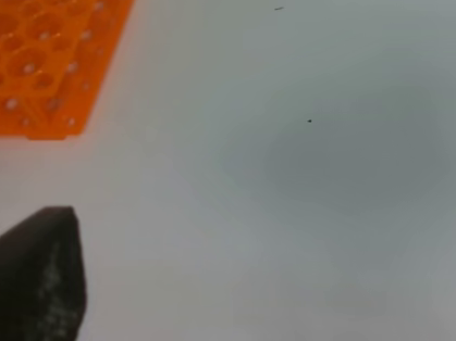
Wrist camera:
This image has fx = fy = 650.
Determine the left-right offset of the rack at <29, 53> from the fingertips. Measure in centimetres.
Looks like 20.3 centimetres left.
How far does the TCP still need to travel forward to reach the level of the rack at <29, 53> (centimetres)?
Roughly 34.7 centimetres ahead of the tips.
